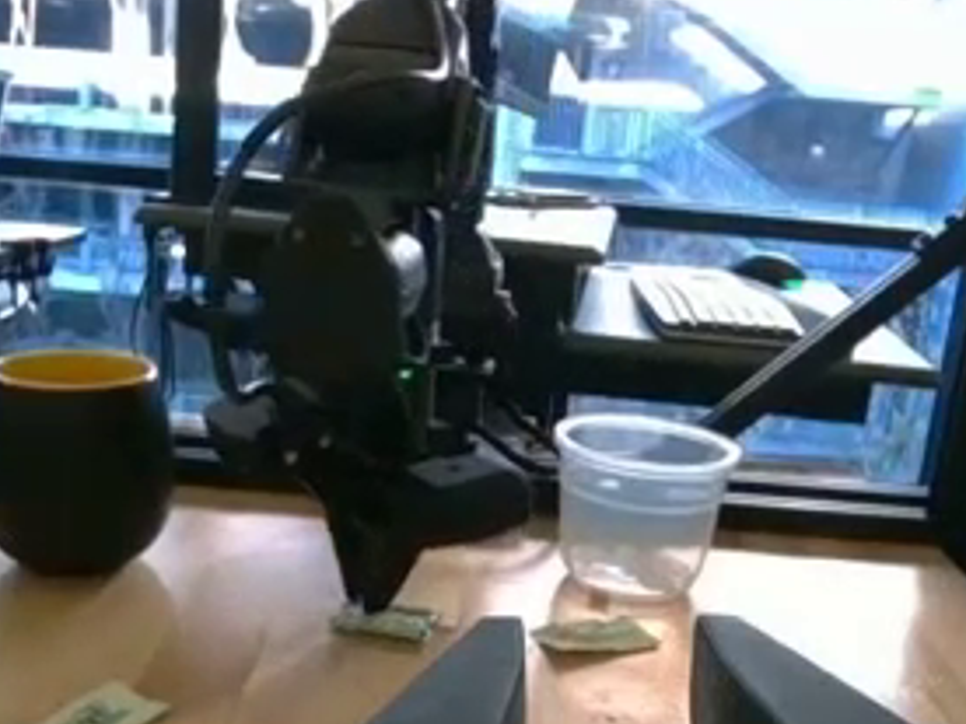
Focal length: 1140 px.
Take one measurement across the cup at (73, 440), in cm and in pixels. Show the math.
Physical size ≈ 12.5 cm
Edges: (73, 351), (73, 575)
Size in pixels = 575 - 351 = 224 px
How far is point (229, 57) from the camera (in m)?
1.088
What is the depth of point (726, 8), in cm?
321.5
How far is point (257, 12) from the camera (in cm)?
281.6
